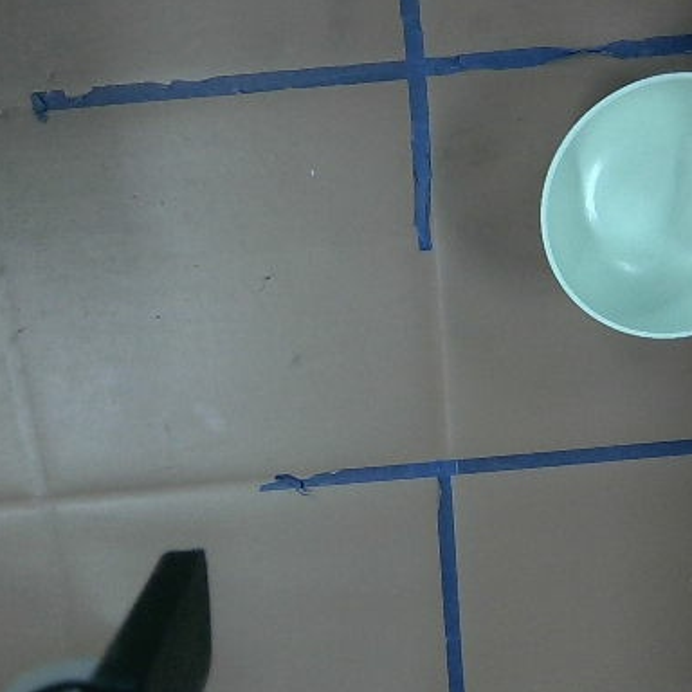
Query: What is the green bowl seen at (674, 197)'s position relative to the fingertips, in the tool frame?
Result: 5.6 in right, 2.6 in up, 12.3 in forward
